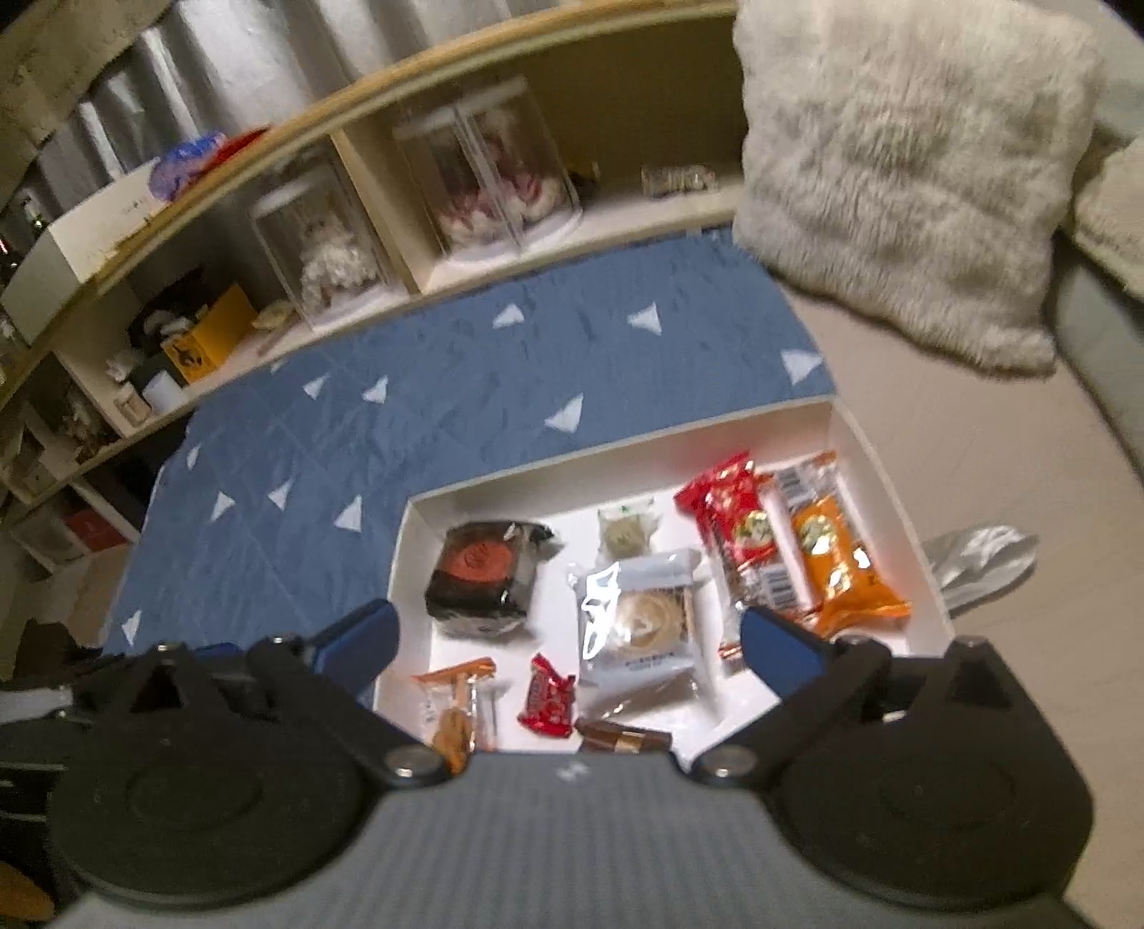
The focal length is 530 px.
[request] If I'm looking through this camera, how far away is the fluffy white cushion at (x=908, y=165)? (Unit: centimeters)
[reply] 30.9 cm
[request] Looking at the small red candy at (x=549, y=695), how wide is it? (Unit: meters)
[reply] 0.029 m
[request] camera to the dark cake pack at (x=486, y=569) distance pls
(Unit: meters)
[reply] 0.348 m
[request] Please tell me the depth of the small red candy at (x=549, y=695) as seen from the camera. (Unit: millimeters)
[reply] 297 mm
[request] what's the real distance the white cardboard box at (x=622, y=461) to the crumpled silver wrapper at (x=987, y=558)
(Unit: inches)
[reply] 10.6 in
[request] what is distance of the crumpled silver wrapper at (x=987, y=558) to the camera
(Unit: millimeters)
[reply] 274 mm
